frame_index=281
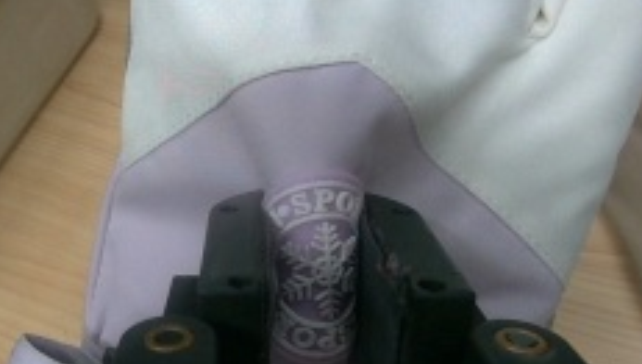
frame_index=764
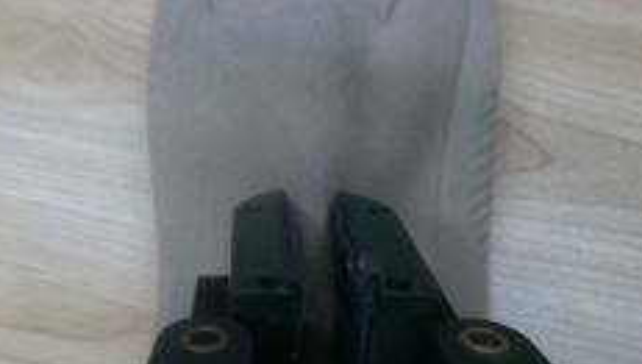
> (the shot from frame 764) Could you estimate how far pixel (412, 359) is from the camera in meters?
0.078 m.
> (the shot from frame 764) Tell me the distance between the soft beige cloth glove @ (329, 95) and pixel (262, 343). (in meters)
0.071 m.
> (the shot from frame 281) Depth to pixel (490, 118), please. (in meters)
0.118 m.
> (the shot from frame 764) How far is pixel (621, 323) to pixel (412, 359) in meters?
0.074 m.
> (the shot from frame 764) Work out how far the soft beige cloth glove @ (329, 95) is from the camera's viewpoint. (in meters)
0.135 m.
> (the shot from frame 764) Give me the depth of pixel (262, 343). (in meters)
0.077 m.
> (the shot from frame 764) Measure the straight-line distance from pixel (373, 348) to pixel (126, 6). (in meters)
0.125 m.
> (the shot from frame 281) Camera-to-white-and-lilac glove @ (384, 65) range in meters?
0.101 m.
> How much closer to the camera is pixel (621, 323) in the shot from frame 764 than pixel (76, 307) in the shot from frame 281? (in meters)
0.122 m.
